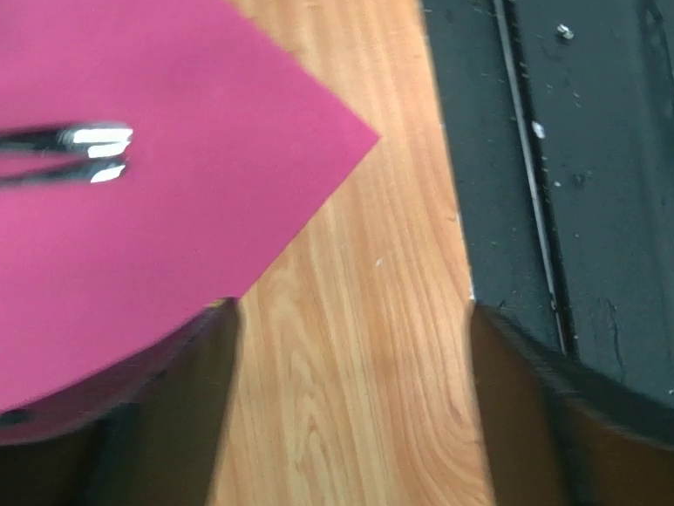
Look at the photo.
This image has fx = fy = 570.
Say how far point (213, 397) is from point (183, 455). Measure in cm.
approx. 2.1 centimeters
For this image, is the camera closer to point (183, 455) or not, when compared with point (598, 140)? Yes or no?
yes
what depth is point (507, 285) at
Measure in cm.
approx. 24.7 centimeters
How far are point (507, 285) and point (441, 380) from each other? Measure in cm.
approx. 5.1 centimeters
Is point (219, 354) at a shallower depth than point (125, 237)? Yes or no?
yes
